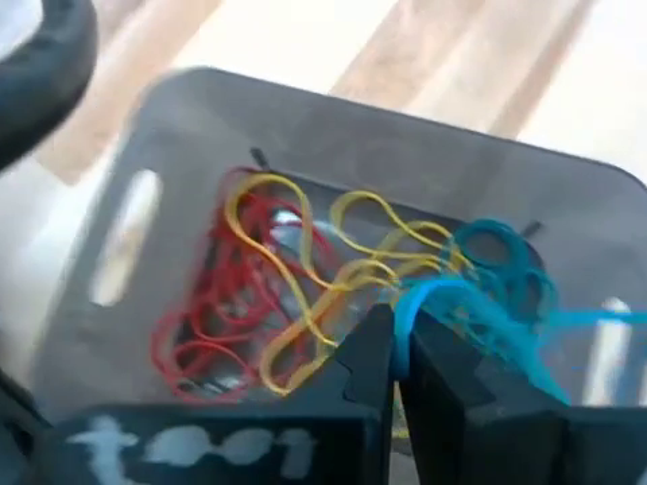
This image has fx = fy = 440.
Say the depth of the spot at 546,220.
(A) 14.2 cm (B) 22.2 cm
(B)
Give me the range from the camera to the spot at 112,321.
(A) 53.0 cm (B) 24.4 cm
(B)
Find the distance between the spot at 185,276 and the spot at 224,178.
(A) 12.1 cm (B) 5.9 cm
(B)
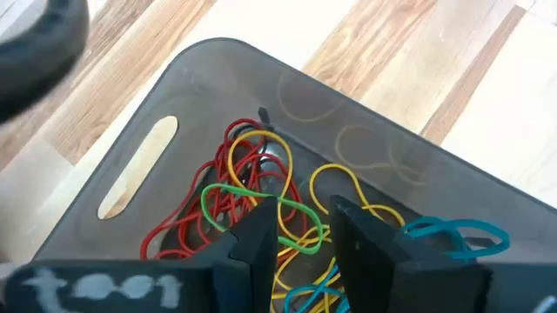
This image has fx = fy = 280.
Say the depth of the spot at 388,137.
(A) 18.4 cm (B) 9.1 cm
(A)
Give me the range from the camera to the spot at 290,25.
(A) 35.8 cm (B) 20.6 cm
(B)
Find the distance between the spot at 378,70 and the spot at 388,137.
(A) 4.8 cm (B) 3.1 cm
(A)
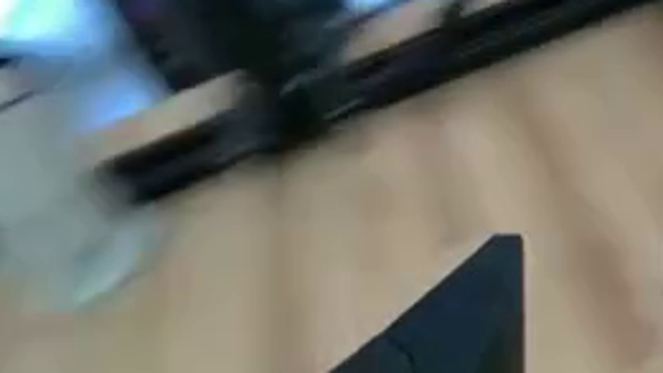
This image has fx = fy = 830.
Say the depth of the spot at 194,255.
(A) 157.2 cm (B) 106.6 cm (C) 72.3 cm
(C)
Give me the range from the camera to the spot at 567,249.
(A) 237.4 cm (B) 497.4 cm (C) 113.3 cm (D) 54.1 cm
(D)
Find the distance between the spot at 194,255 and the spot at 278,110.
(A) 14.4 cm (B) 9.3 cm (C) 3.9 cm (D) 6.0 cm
(A)
